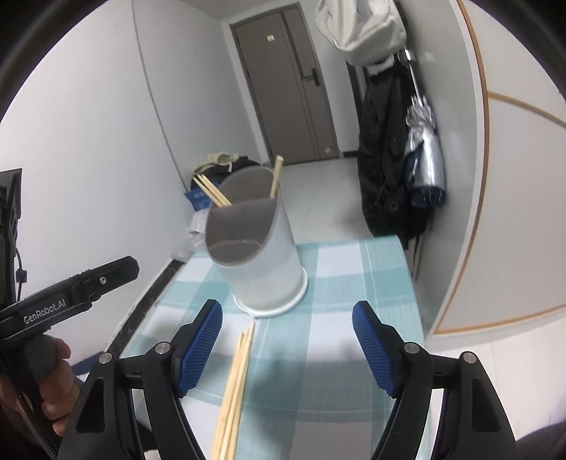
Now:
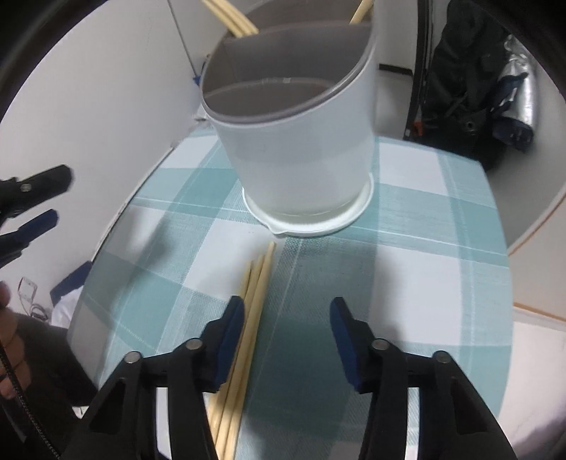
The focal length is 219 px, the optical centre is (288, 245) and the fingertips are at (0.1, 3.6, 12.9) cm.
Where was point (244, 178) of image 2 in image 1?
[234, 289]
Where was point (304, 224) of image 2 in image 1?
[270, 310]
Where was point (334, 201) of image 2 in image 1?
[280, 295]
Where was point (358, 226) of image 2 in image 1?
[301, 306]
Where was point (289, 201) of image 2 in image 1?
[259, 299]
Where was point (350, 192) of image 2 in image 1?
[291, 287]
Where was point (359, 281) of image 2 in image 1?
[301, 337]
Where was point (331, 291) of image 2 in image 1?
[286, 344]
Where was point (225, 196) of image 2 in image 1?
[224, 300]
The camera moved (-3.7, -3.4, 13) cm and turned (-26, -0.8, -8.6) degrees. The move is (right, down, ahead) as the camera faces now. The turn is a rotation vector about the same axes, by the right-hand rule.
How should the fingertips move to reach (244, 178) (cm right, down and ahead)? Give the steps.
Same point in image 1: (234, 289)
Lens distortion: small
Without the rotation = (234, 289) rotated by (26, 0.8, 8.6) degrees = (238, 180)
Parallax in x = 238 - 244 = -6 px, too small to triangulate
Depth by eye: about 13.8 cm
Right of the camera: about -3.0 cm
Down from the camera: about -4.4 cm
Offset = (right, down, depth) - fingertips = (-3.0, -4.4, 13.8) - (0.1, 3.6, 12.9) = (-3.1, -8.0, 0.9) cm
Would the fingertips close on that exact spot? no
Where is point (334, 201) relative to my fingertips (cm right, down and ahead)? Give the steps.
Same point in image 1: (280, 295)
Lens distortion: small
Without the rotation = (280, 295) rotated by (26, 0.8, 8.6) degrees = (283, 193)
Parallax in x = 283 - 334 = -51 px
Pixels from centre = 283 - 288 = -5 px
Depth = (focal length * move right - pixels from centre * move ahead) / parallax = (219 * (-3.7) - (-5) * 13) / (-51) = (-810.3 - (-65)) / (-51) = -745.3 / (-51) = 14.6 cm
Right of the camera = (x - centre x) * depth / focal length = (334 - 288) * 14.6 / 219 = 3.1 cm
Down from the camera = (y - centre y) * depth / focal length = (201 - 245) * 14.6 / 219 = -2.9 cm
Offset = (right, down, depth) - fingertips = (3.1, -2.9, 14.6) - (0.1, 3.6, 12.9) = (3.0, -6.5, 1.7) cm
Would the fingertips close on that exact spot? no
